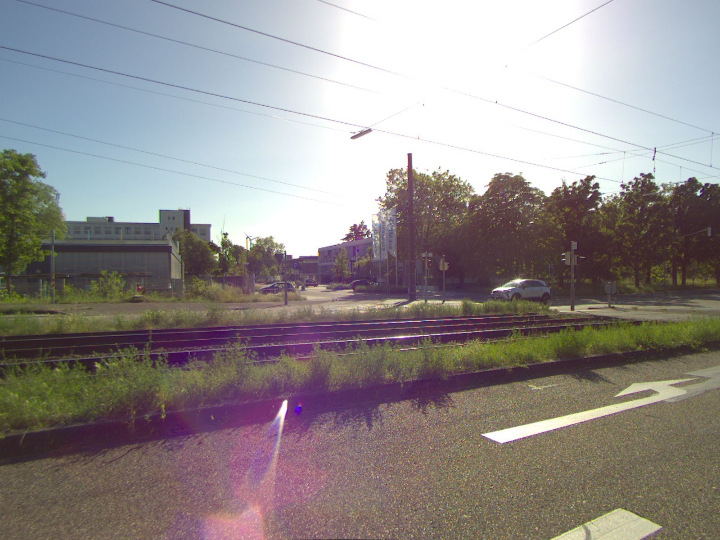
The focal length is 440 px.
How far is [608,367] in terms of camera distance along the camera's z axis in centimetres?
742

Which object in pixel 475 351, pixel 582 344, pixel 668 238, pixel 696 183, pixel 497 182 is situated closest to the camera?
pixel 475 351

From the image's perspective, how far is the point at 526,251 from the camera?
46142 millimetres

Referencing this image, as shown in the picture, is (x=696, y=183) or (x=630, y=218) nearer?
(x=630, y=218)

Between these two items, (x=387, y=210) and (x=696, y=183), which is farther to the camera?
(x=696, y=183)

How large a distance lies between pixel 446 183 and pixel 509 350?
56493 millimetres

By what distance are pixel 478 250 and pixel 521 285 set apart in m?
18.1

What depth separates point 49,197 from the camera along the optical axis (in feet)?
255

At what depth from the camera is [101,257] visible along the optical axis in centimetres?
4147

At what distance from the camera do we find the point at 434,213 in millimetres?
59943

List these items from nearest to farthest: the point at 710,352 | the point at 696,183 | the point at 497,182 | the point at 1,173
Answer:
the point at 710,352 → the point at 1,173 → the point at 497,182 → the point at 696,183

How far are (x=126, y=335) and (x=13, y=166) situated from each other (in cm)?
1901

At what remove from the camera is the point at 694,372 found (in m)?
7.11

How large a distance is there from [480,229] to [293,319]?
37.7 metres

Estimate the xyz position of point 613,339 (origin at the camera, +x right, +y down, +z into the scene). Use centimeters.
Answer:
(469, 125, 836)

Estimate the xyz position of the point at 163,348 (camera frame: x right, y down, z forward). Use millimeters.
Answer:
(-3723, 1431, 8253)

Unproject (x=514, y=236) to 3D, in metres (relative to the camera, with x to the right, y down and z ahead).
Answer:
(15.25, -3.17, 44.42)

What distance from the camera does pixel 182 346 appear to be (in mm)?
8465

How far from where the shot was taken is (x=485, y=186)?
51179mm

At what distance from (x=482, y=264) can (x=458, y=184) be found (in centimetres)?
1614

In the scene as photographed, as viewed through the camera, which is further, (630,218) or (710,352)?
(630,218)

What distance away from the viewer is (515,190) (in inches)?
1873

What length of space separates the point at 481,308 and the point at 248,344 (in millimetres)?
12003
